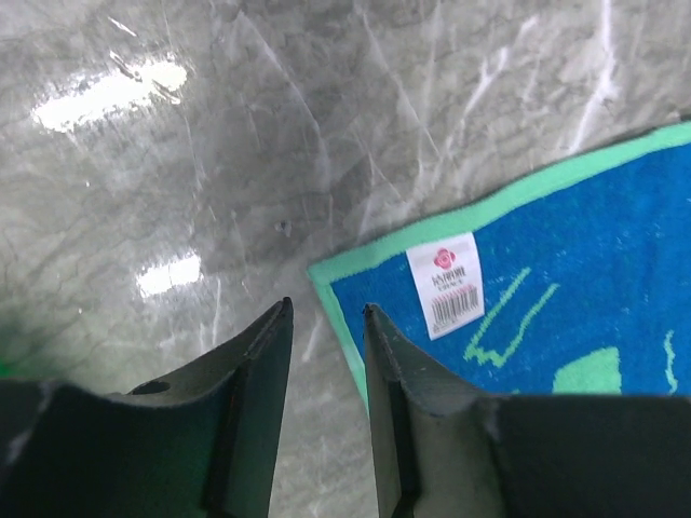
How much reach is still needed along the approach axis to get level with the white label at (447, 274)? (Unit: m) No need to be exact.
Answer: 0.04
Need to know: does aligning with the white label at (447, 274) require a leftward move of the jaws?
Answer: No.
